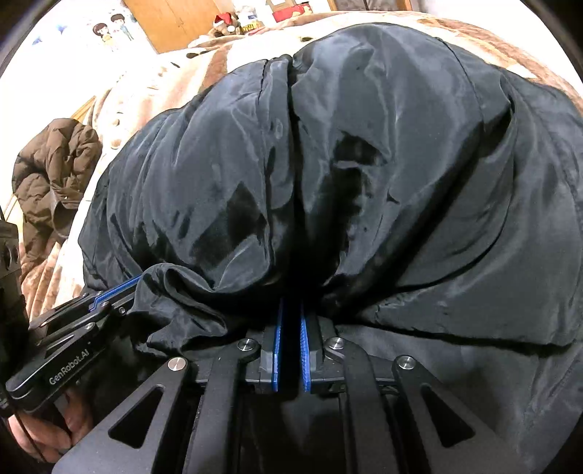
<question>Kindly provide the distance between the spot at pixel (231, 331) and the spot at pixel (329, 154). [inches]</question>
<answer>It comes to 3.3 in.</answer>
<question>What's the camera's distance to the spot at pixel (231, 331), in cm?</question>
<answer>Depth: 9.2 cm.</answer>
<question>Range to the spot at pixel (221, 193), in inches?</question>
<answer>Its depth is about 3.6 in.</answer>
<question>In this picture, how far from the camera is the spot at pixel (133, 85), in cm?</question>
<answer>I'd estimate 39.6 cm.</answer>
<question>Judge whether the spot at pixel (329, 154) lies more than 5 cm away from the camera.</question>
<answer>Yes</answer>
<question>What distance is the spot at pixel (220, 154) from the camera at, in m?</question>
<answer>About 0.092 m.</answer>
